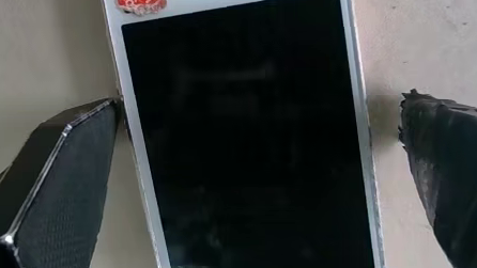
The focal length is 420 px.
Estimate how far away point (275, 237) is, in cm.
9.6
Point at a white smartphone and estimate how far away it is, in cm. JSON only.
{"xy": [243, 143], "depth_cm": 10.1}
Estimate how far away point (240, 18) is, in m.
0.098
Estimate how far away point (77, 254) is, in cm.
7.7
